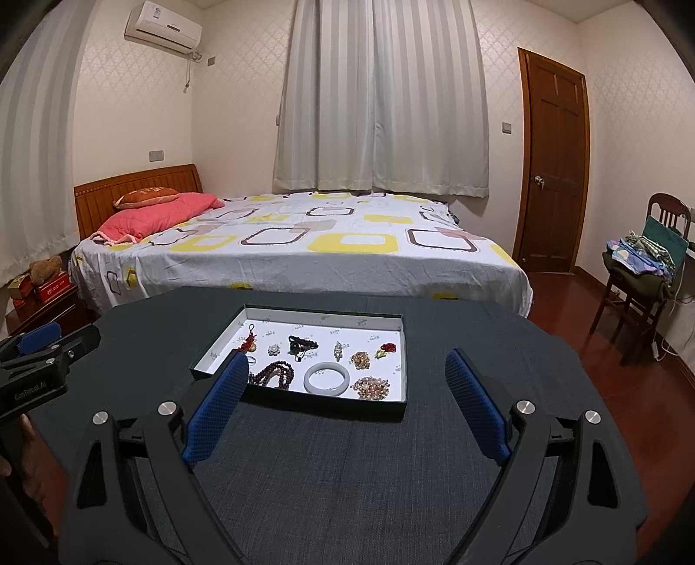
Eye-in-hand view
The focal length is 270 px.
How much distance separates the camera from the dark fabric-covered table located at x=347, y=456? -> 272 millimeters
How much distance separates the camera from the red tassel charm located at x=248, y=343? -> 468 millimeters
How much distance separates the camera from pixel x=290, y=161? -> 1918 millimeters
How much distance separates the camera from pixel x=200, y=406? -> 72 millimeters
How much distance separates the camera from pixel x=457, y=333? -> 503 millimeters
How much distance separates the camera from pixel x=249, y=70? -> 1671 millimeters
